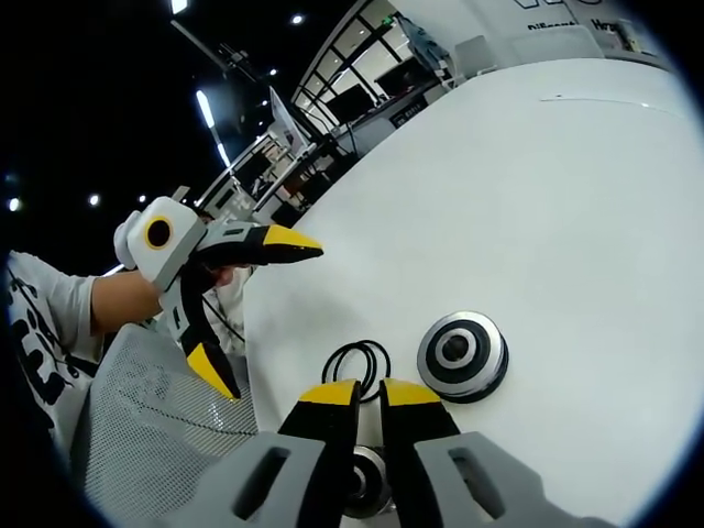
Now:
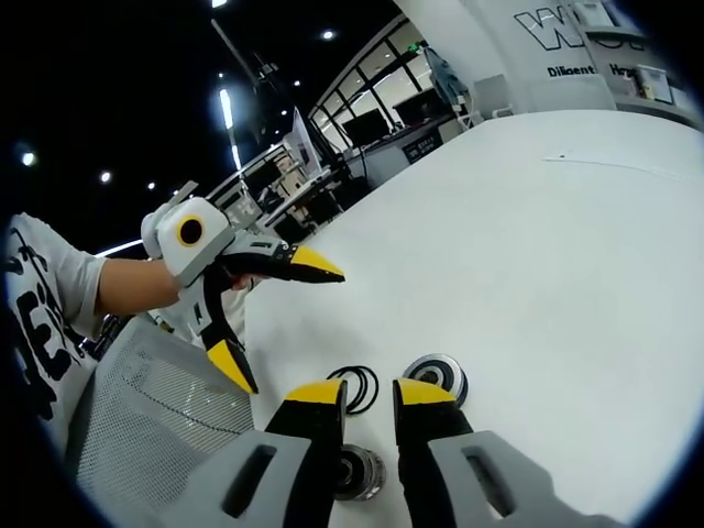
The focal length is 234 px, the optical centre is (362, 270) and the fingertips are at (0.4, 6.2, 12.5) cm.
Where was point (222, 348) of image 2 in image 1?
[200, 352]
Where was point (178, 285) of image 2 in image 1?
[158, 291]
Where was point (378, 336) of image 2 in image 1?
[376, 306]
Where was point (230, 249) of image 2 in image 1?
[203, 243]
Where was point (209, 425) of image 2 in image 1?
[217, 429]
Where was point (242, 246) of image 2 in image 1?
[215, 238]
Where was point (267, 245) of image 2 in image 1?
[240, 231]
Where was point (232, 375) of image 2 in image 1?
[212, 381]
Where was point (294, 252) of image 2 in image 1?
[266, 232]
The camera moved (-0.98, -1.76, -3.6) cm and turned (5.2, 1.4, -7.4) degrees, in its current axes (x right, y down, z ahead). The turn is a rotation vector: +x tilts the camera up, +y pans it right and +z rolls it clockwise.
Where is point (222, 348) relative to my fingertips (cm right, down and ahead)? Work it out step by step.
Same point in image 1: (200, 352)
Lens distortion: too large to triangulate
Estimated depth ~ 14.0 cm
Right of the camera ~ -10.0 cm
Down from the camera ~ 5.6 cm
From the fingertips = (right, down, depth) - fingertips = (-10.0, 5.6, 14.0) - (0.4, 6.2, 12.5) = (-10.4, -0.6, 1.5) cm
Between the fingers? no
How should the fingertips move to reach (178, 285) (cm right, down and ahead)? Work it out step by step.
Same point in image 1: (158, 291)
Lens distortion: too large to triangulate
Estimated depth ~ 17.9 cm
Right of the camera ~ -18.2 cm
Down from the camera ~ 1.5 cm
From the fingertips = (right, down, depth) - fingertips = (-18.2, 1.5, 17.9) - (0.4, 6.2, 12.5) = (-18.6, -4.7, 5.4) cm
Between the fingers? no
